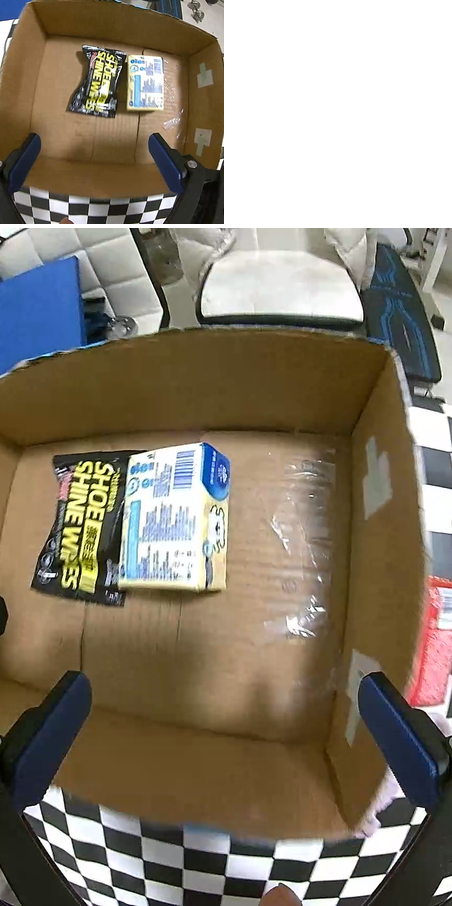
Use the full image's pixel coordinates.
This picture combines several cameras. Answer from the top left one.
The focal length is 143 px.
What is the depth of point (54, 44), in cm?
28.2
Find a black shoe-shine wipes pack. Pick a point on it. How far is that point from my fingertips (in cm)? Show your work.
Where the fingertips would meet: at (93, 129), depth: about 13.1 cm
Black shoe-shine wipes pack: at (96, 81), depth: about 24.8 cm
Forward = object depth - fingertip depth = 24.8 - 13.1 = 11.7 cm
Right of the fingertips: about 0.5 cm
Down from the fingertips: about -5.4 cm
Distance = sqrt(forward^2 + right^2 + down^2) = sqrt(11.7^2 + 0.5^2 + (-5.4)^2) = 12.9 cm
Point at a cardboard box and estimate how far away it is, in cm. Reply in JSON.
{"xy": [18, 79], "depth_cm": 20.2}
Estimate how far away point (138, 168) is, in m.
0.235
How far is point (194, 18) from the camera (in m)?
1.157
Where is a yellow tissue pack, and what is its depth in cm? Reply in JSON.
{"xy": [145, 83], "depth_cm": 23.4}
